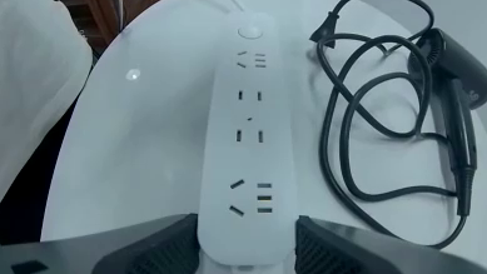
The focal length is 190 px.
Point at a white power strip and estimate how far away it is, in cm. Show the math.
Position in the image: (246, 121)
Edge pixels: (205, 139), (291, 139)
Size in the image = 291 − 205 = 86 px
Physical size ≈ 4.7 cm
Distance from the camera = focal length × physical size / size in the image = 190 × 4.7 / 86 = 10.4 cm
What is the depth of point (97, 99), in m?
0.15
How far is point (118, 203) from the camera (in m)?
0.12
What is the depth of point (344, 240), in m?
0.06
